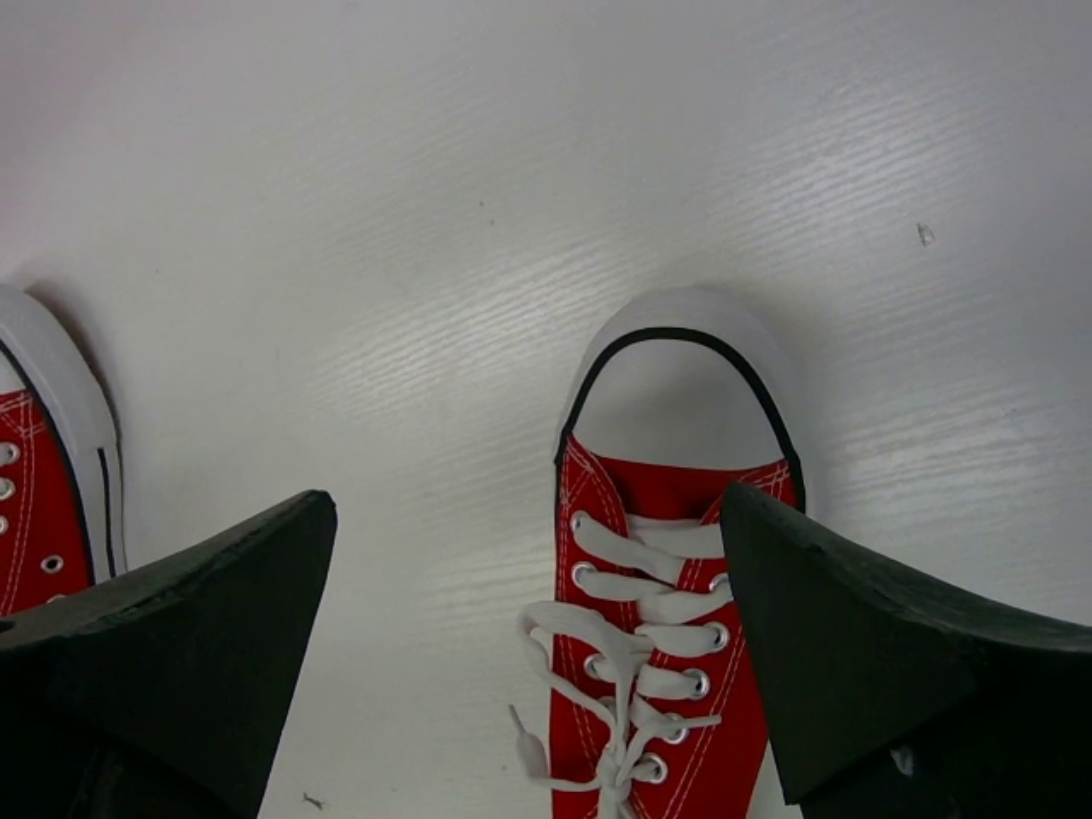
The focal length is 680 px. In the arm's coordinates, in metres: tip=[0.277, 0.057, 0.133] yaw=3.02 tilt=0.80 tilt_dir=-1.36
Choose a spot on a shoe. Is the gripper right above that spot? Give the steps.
Shoe: pixel (673, 417)
Spot straight below the gripper: (600, 448)
Error right in the image: about 0.023 m
Error up in the image: about 0.011 m
Image right, in the arm's axes = (cos(yaw), sin(yaw)) = (cos(3.02), sin(3.02)) = (-0.993, 0.121)
Image up, in the arm's axes = (-sin(yaw), cos(yaw)) = (-0.121, -0.993)
Move = error right * image right + error up * image up = 0.023 * (-0.993, 0.121) + 0.011 * (-0.121, -0.993) = (-0.024, -0.008) m
Target = tip + move = (0.277, 0.057) + (-0.024, -0.008) = (0.253, 0.049) m
Distance to move = sqrt((-0.024)^2 + (-0.008)^2) = 0.025 m
Lined up (within 0.02 m)? 0.025 >= 0.02, so no
